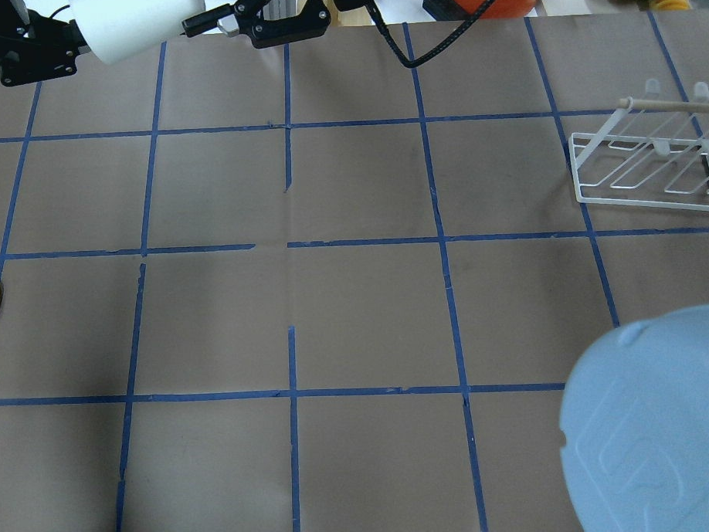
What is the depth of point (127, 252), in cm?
89.8
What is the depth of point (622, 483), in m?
0.23
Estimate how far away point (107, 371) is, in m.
0.81
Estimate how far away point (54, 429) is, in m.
0.78
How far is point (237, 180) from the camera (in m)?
0.94
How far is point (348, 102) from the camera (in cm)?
99.4
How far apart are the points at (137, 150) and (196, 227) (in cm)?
19.8
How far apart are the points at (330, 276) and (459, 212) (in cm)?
24.4
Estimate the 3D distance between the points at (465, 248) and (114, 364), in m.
0.58
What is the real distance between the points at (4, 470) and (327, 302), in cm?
52.6
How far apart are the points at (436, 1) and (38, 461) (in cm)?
115.4
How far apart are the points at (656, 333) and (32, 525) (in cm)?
78.5
